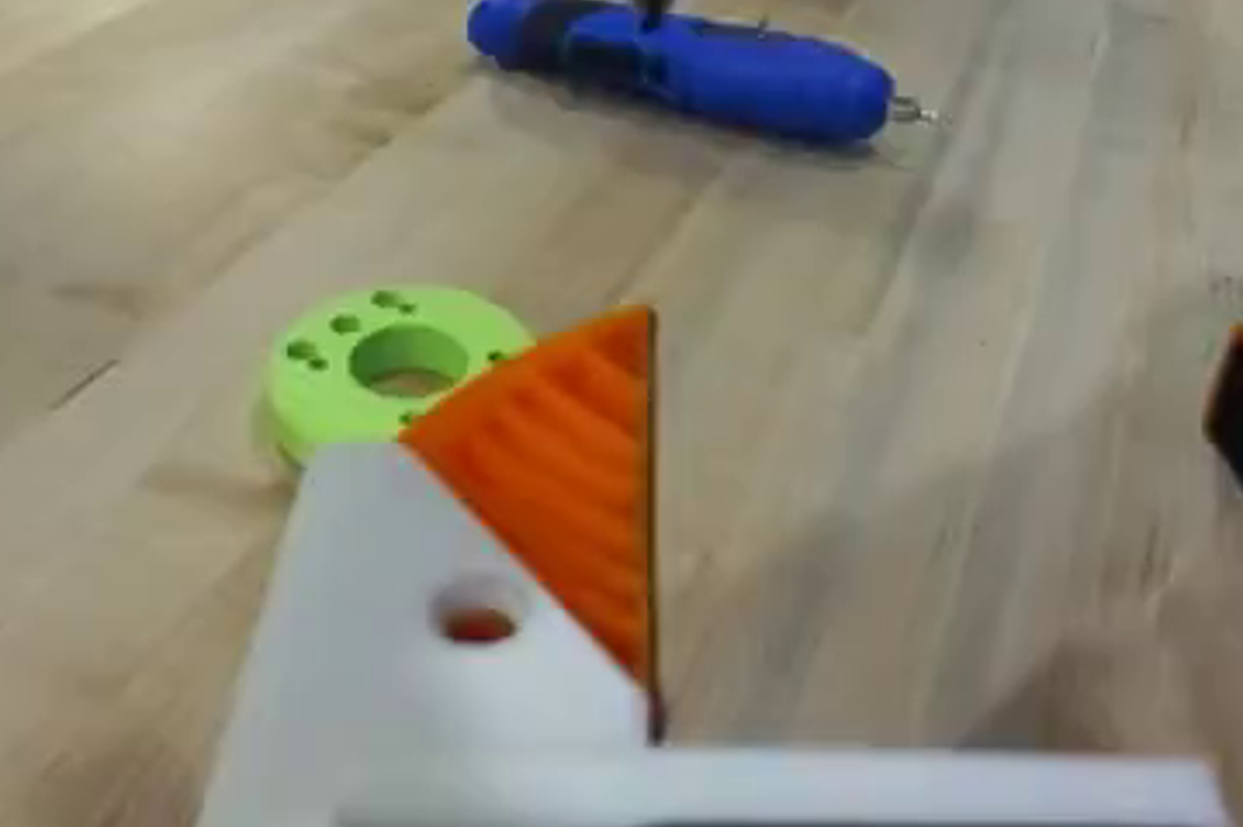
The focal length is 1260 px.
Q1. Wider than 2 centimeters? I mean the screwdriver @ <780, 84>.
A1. yes

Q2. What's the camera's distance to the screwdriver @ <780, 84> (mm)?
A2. The camera is 570 millimeters from the screwdriver @ <780, 84>.

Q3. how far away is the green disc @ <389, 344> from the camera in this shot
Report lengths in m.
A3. Close to 0.423 meters.

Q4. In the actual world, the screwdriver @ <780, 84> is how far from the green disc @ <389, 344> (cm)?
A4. Roughly 23.7 centimeters.

